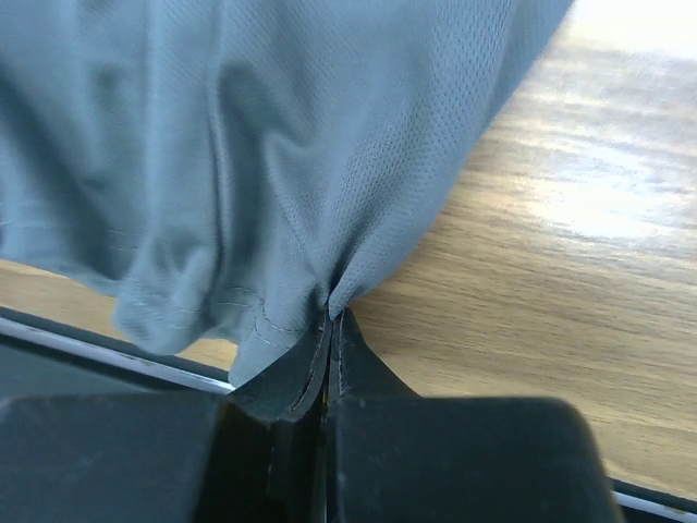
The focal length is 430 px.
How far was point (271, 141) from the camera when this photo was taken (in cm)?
13.5

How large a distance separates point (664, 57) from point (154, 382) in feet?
0.75

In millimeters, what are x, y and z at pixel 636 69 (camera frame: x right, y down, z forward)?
(74, -51, 110)

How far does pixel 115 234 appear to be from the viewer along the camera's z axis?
0.553 ft

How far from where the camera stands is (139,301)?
16.0 centimetres

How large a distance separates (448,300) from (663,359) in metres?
0.07

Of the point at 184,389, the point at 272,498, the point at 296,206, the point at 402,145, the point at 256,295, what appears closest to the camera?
the point at 272,498

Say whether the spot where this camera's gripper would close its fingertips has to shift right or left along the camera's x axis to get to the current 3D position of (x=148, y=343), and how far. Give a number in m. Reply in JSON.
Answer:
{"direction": "left", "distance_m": 0.071}

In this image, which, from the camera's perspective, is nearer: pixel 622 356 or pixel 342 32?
pixel 342 32

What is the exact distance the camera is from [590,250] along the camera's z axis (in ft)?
0.43

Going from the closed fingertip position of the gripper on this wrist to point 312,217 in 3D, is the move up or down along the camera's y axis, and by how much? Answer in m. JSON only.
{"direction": "up", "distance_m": 0.034}

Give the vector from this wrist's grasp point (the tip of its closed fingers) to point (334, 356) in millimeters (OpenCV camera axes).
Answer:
(2, 2, -49)

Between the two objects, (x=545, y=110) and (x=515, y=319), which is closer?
(x=545, y=110)

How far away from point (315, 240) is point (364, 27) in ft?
0.20

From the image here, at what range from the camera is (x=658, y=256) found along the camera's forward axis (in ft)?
0.42

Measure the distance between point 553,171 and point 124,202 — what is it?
0.15 m

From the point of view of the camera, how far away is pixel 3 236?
0.519 ft

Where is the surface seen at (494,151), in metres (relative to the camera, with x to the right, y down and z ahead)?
(0.043, -0.033, 0.127)

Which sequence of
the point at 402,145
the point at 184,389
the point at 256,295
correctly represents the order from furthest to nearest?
the point at 184,389 → the point at 256,295 → the point at 402,145

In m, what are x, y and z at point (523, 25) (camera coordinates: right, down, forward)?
(0.042, -0.058, 0.104)

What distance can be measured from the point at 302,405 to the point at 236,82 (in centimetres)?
9.7

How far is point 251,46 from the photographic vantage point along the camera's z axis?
0.12m

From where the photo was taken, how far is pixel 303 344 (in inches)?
4.25

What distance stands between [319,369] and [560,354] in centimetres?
9.9

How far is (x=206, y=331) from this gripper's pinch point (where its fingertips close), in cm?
5.6

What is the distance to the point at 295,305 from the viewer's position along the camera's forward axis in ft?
0.47

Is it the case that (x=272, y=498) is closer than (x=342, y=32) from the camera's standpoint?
Yes
